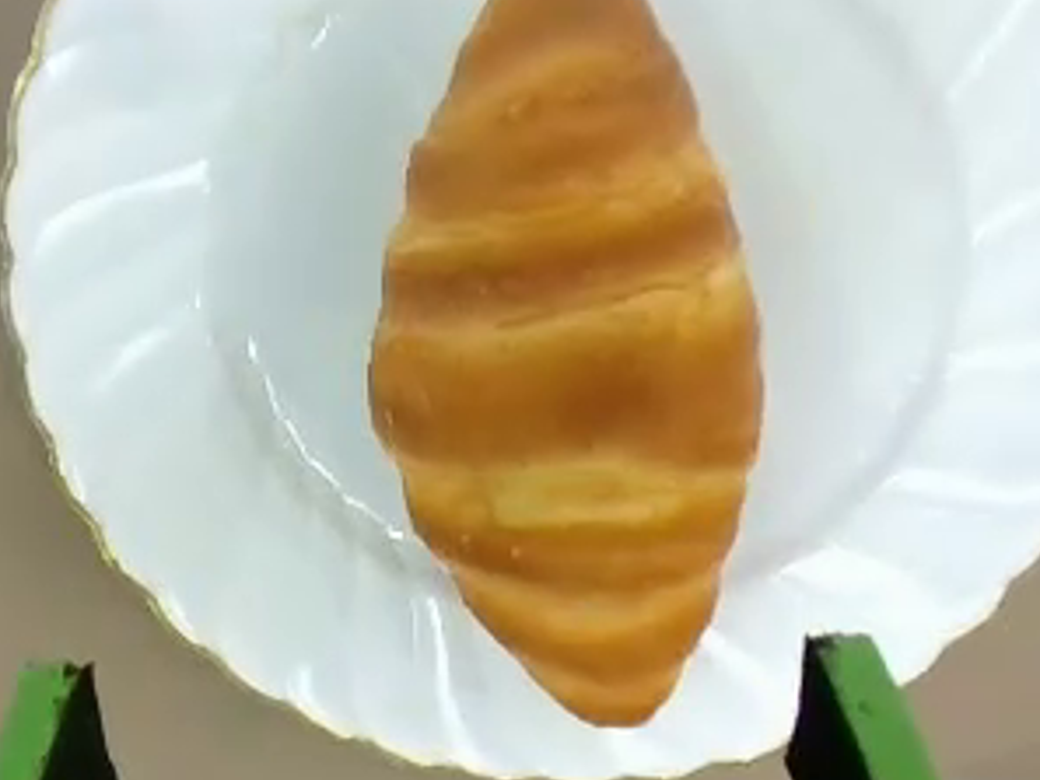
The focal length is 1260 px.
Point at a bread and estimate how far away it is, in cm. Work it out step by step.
Pixel: (565, 379)
Edge pixels: (382, 307), (756, 361)
Span in the image = sqrt((756 - 382)**2 + (361 - 307)**2) = 378 px
Real span ~ 6.4 cm
Distance from the camera = focal length * real span / span in the image = 1260 * 6.4 / 378 = 21.3 cm
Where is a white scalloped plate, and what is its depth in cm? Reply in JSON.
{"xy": [884, 19], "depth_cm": 21.6}
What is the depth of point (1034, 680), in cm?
26.4
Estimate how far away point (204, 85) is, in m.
0.229
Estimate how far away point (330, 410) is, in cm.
25.1
